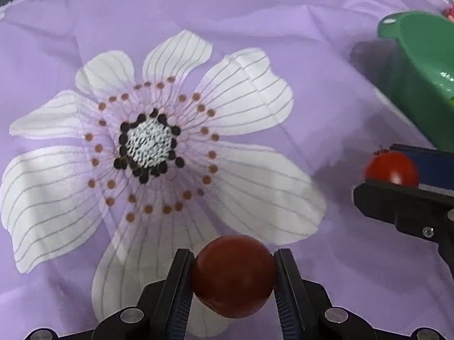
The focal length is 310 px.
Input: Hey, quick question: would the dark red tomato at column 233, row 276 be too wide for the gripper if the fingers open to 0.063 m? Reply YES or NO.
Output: NO
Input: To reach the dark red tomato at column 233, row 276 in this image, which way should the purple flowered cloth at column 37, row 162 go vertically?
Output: down
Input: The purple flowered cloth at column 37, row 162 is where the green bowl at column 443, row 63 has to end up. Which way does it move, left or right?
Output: left
